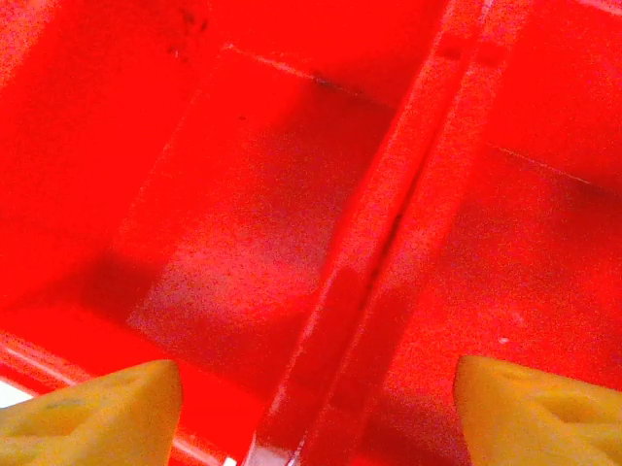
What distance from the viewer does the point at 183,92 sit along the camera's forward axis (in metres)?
0.177

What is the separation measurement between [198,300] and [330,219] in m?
0.067

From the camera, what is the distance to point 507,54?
96 mm

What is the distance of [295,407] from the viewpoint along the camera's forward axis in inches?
3.29

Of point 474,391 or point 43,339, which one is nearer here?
point 474,391

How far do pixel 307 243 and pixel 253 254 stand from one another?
0.024 m

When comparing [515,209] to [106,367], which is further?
[515,209]

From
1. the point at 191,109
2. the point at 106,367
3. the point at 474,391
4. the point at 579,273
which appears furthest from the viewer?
the point at 191,109

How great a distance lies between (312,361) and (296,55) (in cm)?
14.2

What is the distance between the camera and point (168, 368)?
8.7cm

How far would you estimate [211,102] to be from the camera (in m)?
0.182

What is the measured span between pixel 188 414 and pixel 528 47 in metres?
0.160

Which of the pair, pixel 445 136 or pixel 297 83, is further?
pixel 297 83

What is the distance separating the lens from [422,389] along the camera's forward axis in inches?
5.96

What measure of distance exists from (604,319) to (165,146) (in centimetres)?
20.5

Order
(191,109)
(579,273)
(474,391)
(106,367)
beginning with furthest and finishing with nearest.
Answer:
(191,109) > (579,273) > (106,367) > (474,391)

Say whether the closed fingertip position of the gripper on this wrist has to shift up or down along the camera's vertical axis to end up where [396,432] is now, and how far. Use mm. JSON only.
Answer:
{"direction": "down", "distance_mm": 43}

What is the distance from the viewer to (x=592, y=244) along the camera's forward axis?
15.9 cm

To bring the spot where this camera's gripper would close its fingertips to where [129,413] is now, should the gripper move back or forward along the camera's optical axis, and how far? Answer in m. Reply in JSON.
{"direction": "back", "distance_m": 0.024}

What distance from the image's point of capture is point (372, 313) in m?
0.084

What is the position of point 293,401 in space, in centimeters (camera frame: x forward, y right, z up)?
(8.4, -0.5, -3.7)

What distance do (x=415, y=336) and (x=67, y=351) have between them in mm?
129

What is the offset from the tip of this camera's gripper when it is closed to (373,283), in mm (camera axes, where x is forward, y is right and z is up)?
(-6, 13, 24)

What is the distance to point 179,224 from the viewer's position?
0.170 meters

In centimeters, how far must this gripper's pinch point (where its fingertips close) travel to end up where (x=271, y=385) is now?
6.9

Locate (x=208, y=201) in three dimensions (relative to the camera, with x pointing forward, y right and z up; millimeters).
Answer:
(172, -48, 14)

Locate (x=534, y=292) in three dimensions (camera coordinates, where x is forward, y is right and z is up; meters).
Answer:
(0.156, 0.092, -0.025)
